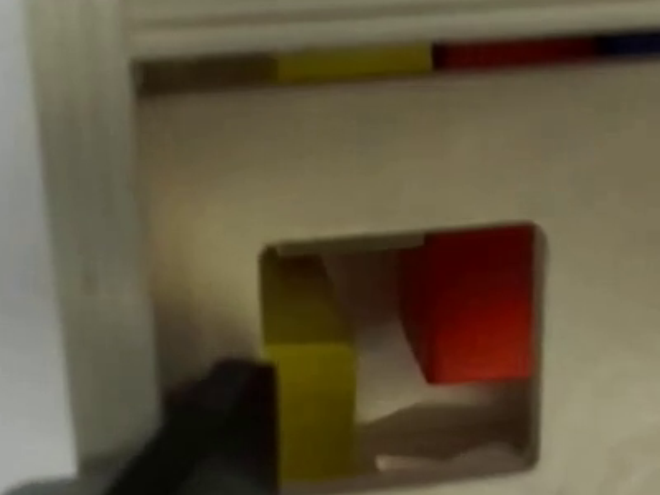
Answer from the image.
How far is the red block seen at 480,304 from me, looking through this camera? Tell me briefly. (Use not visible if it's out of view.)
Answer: The distance from the camera to the red block seen at 480,304 is 6.5 inches.
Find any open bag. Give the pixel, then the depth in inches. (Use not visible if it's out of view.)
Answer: not visible
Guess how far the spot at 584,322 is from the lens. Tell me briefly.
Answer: From the viewpoint of this photo, the spot at 584,322 is 6.0 inches away.
